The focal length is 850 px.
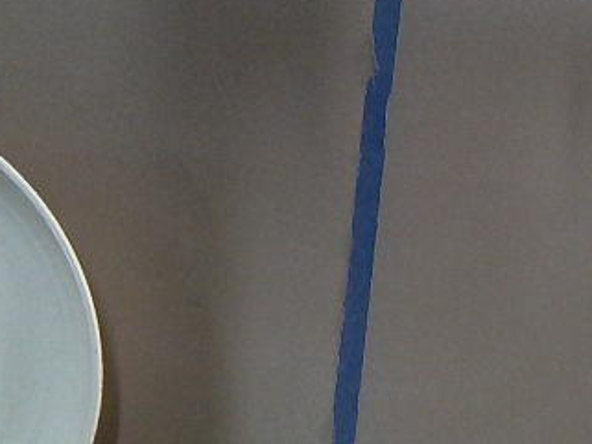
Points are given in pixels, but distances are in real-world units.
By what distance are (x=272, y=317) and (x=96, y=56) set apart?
0.121 metres

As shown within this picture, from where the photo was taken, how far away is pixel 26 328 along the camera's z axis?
341 mm

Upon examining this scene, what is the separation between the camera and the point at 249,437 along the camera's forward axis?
34.3cm

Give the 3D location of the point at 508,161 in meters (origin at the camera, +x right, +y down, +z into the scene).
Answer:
(0.082, -0.024, 0.324)

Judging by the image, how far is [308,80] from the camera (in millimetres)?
328

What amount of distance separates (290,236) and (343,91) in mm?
60

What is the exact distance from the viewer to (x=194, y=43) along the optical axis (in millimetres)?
331

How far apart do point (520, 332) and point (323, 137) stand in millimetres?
109

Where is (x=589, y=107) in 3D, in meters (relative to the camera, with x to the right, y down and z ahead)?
(0.113, -0.044, 0.320)

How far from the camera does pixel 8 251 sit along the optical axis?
0.338 meters

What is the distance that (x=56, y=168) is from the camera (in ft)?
1.123

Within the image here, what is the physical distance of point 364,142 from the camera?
32.8 cm

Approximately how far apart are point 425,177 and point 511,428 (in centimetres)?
10.6

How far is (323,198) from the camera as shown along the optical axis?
1.088 ft

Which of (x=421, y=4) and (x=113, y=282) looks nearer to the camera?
(x=421, y=4)

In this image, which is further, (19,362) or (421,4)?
(19,362)

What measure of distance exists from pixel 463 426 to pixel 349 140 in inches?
4.81

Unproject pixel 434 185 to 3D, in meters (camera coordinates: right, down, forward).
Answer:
(0.054, -0.014, 0.327)

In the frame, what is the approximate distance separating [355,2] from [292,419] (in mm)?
164

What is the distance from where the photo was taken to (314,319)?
0.336m
